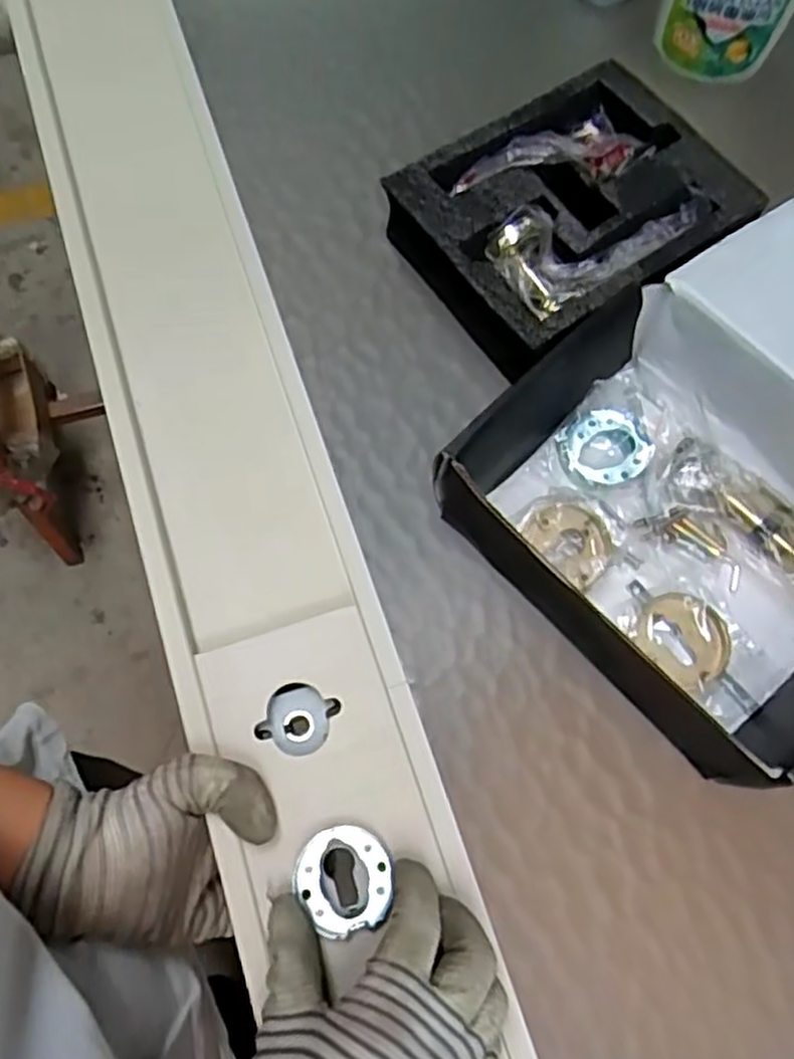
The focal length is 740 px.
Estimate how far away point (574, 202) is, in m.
0.456
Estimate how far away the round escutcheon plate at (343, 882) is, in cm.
36.1
